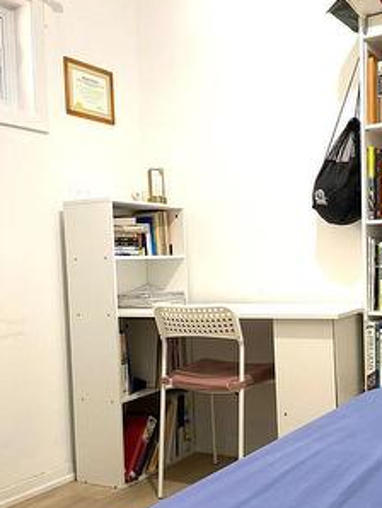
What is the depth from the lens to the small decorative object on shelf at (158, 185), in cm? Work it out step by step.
Edges: (156, 167), (157, 203)
Actual size parallel to the image plane ≈ 19.2 cm
Apparent size = √((157 − 156)² + (203 − 167)²) = 36 px
Focal length ≈ 670 px
Distance from the camera = focal length × actual size ÷ apparent size = 670 × 19.2 ÷ 36 = 357.3 cm
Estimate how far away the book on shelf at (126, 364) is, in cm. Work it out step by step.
Edges: (123, 332), (127, 396)
Actual size parallel to the image plane ≈ 29.8 cm
Apparent size = √((127 − 123)² + (396 − 332)²) = 64 px
Distance from the camera = focal length × actual size ÷ apparent size = 670 × 29.8 ÷ 64 = 312.0 cm
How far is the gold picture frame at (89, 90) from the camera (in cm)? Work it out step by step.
Edges: (64, 57), (113, 124)
Actual size parallel to the image plane ≈ 41.4 cm
Apparent size = √((113 − 64)² + (124 − 57)²) = 83 px
Distance from the camera = focal length × actual size ÷ apparent size = 670 × 41.4 ÷ 83 = 334.2 cm
